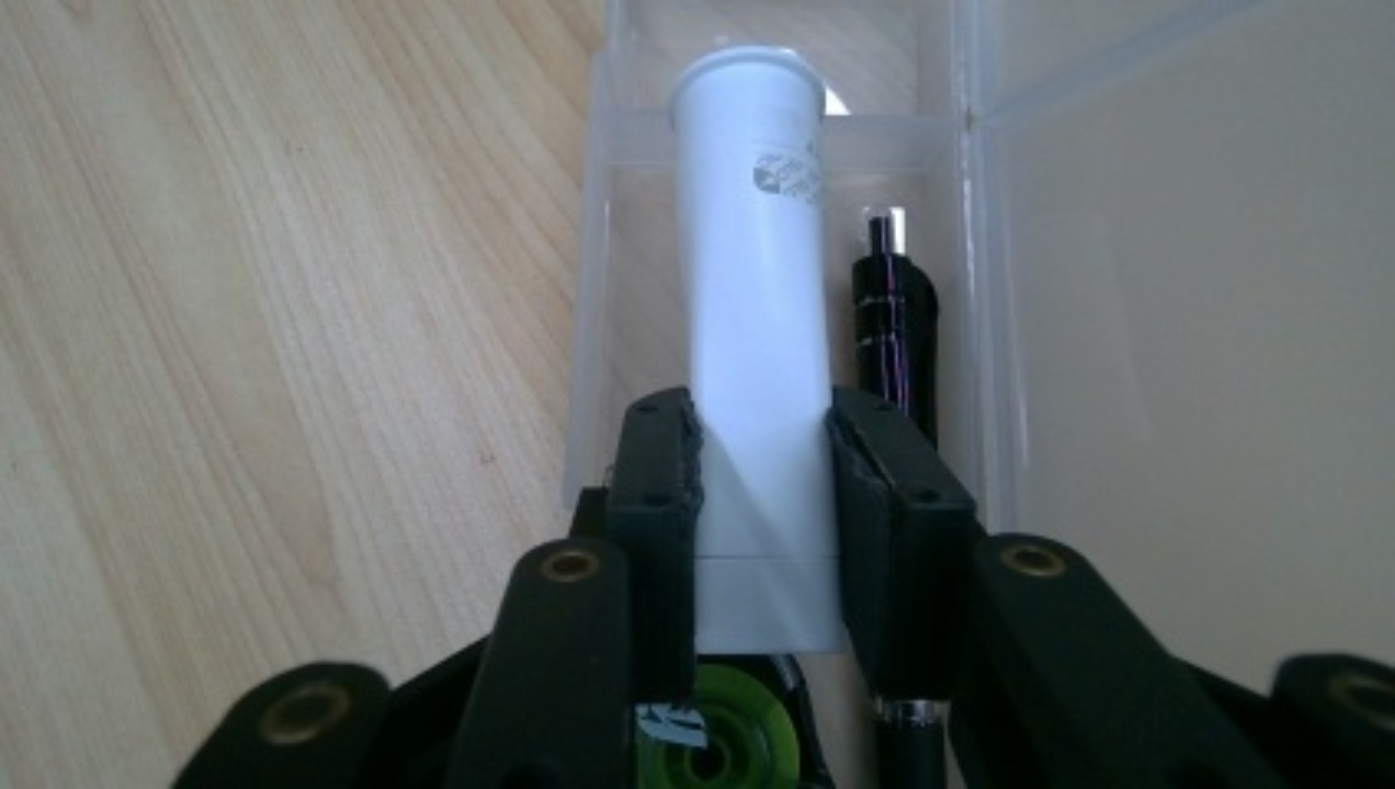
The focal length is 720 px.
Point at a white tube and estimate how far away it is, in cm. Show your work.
Pixel: (755, 310)
Edge pixels: (746, 47), (765, 651)
Size in pixels = √((765 − 746)² + (651 − 47)²) = 604 px
True size ≈ 7.2 cm
Distance = focal length × true size / size in pixels = 720 × 7.2 / 604 = 8.6 cm
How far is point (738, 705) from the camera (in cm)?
12.1
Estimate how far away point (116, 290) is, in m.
0.150
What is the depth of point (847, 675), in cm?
13.6
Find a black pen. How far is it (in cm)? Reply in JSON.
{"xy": [893, 310], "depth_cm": 13.7}
